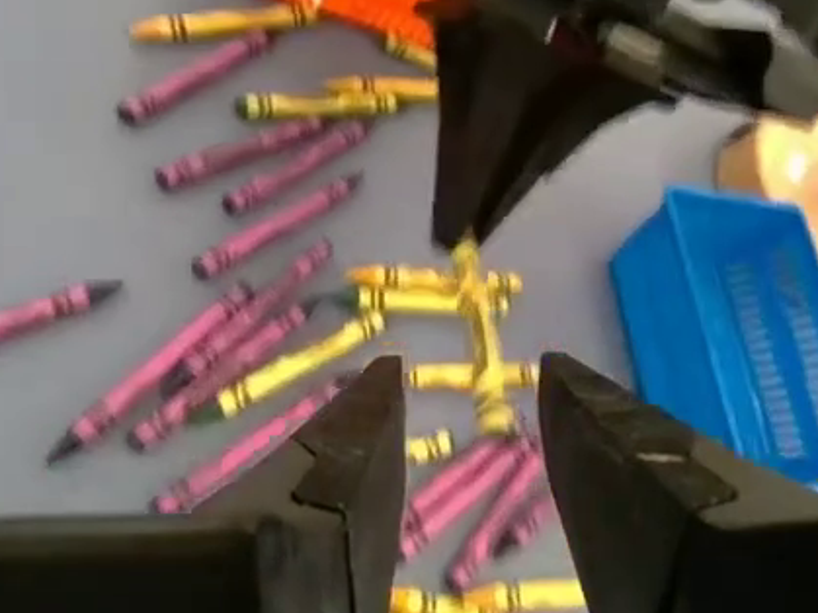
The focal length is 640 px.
Query: When listing objects in order starting from the image's left edge, does the pink crayon @ (x=217, y=63) come before or after the gripper?
Result: before
Query: If you had to point to where the pink crayon @ (x=217, y=63) isn't, would you point right or left of centre?
Result: right
